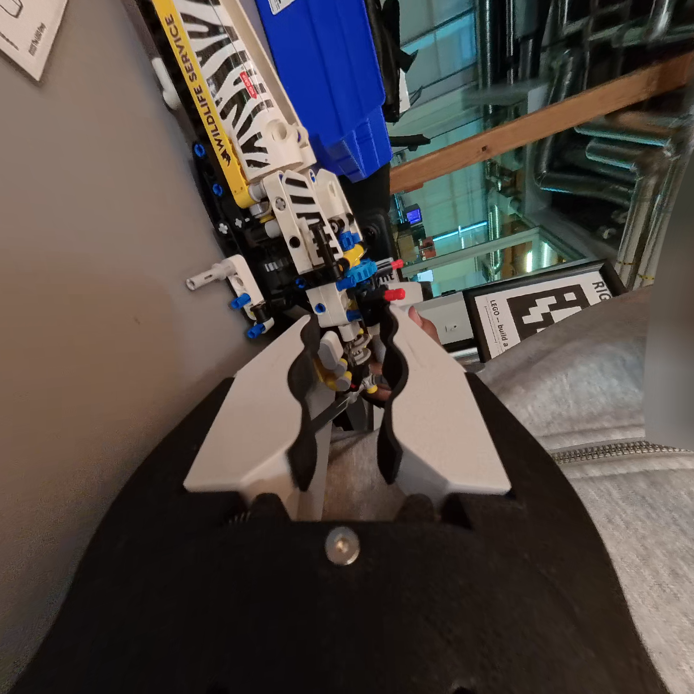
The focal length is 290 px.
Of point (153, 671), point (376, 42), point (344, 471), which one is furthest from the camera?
point (376, 42)

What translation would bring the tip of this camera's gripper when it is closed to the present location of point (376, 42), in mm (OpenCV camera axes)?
(117, -1207, 1014)

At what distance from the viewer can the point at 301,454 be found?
72 mm

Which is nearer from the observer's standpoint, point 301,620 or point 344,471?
point 301,620

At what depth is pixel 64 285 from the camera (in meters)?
0.078

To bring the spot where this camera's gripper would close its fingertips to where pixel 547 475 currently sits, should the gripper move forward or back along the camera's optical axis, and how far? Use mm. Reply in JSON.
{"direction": "back", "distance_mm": 87}

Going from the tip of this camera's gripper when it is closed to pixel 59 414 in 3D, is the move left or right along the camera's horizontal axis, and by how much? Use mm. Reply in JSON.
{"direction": "left", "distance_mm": 69}

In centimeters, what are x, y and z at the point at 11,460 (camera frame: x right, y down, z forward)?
(-7.0, 2.4, 6.1)

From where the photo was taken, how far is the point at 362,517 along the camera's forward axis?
196 millimetres

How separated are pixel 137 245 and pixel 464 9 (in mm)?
7419

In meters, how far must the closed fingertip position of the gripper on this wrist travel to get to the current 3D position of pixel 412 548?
0.114

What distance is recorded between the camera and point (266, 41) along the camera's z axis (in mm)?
306

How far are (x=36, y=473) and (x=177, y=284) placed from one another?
7.3cm

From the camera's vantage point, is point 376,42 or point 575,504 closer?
point 575,504

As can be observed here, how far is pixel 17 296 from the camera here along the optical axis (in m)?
0.068

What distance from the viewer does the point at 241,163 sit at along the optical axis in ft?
0.423

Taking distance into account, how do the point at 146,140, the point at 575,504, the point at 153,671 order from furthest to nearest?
the point at 146,140, the point at 575,504, the point at 153,671

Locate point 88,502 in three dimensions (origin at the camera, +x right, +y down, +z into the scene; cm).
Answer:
(-6.4, 3.8, 7.2)

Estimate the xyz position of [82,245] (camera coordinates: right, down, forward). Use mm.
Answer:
(-77, -29, 84)

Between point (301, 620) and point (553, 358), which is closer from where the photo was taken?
point (301, 620)

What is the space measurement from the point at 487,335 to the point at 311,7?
2.019ft

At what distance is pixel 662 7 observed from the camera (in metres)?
1.781

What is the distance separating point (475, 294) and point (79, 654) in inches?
31.44

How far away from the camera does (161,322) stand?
10.4 centimetres

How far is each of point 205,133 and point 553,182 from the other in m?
4.296

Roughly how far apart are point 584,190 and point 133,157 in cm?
405.2

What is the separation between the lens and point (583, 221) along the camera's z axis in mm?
3224
